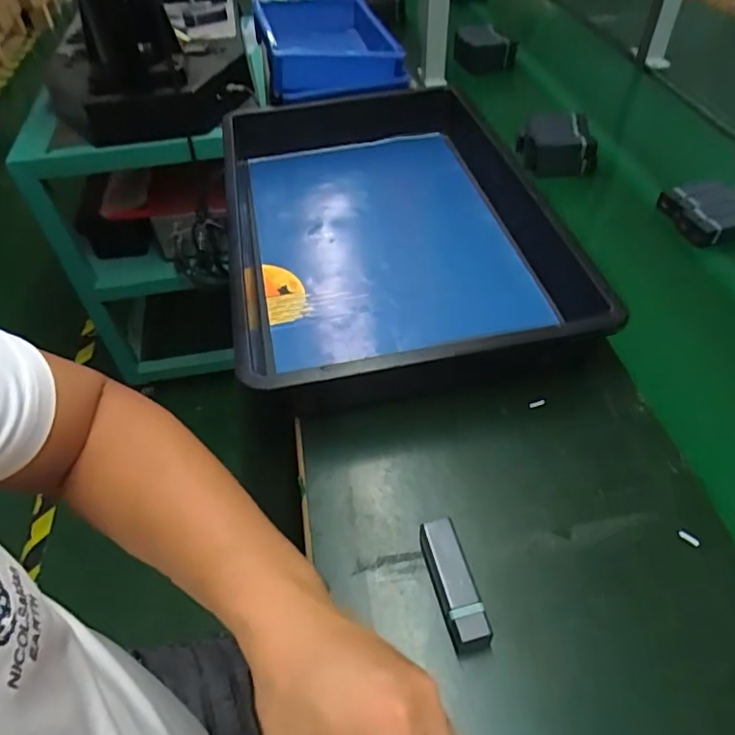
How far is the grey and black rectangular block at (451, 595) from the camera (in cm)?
41.6
